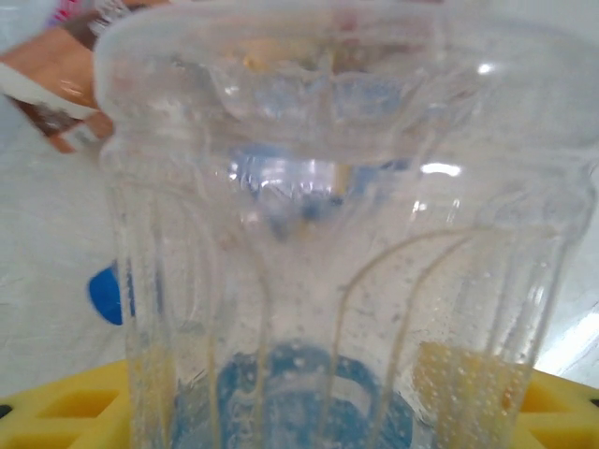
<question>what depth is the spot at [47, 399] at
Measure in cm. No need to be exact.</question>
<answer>around 6 cm</answer>
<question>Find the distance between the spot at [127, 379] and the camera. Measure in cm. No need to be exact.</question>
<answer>around 7 cm</answer>
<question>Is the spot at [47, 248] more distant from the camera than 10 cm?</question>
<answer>yes</answer>
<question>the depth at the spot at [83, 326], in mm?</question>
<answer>around 220 mm</answer>
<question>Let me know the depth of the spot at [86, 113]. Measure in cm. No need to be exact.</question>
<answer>around 19 cm</answer>
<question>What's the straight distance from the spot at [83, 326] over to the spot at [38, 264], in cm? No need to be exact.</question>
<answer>around 5 cm</answer>
